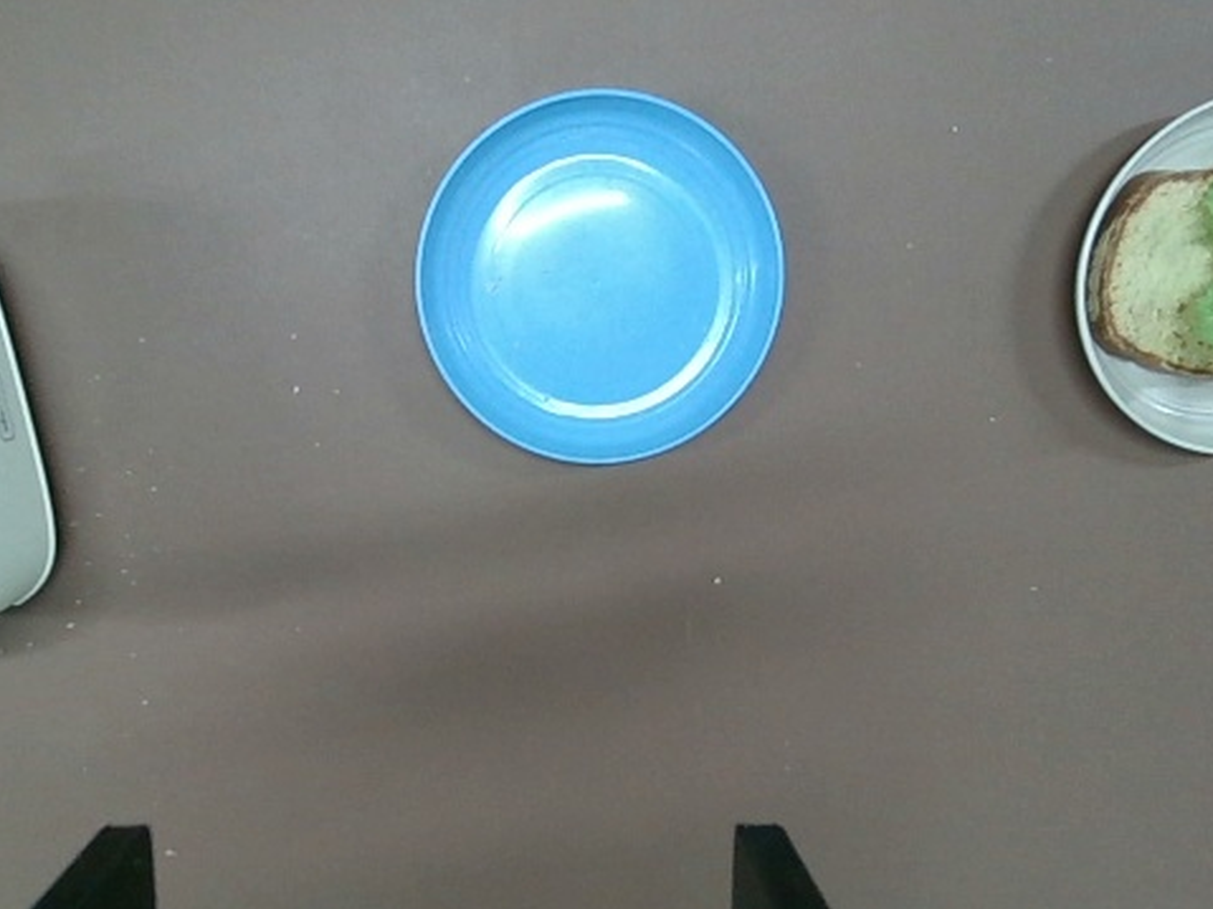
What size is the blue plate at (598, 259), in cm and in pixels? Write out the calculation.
Actual size: about 19.9 cm
Edges: (600, 92), (600, 462)
Apparent size = 462 - 92 = 370 px
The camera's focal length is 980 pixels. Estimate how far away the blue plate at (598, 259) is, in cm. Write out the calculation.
Depth = focal length * actual size / apparent size = 980 * 19.9 / 370 = 52.7 cm
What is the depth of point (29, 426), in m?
0.546
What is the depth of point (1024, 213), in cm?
55.1
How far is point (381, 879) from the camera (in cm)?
61.9
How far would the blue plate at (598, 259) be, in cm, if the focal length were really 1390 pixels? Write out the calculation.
Depth = focal length * actual size / apparent size = 1390 * 19.9 / 370 = 74.8 cm
